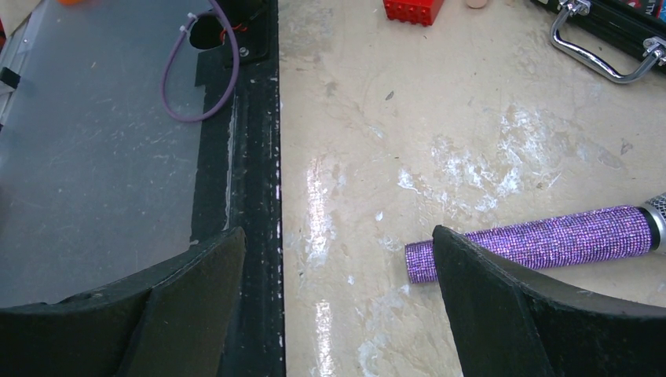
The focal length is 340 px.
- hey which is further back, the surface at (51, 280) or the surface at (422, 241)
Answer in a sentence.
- Measured from the camera, the farther of the surface at (51, 280) and the surface at (422, 241) is the surface at (51, 280).
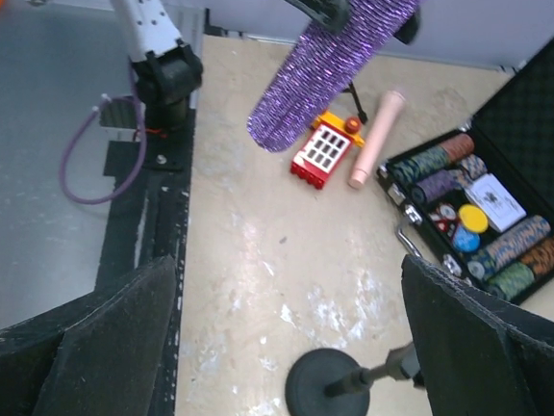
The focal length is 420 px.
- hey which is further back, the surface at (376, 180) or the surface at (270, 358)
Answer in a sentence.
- Measured from the camera, the farther of the surface at (376, 180) and the surface at (270, 358) is the surface at (376, 180).
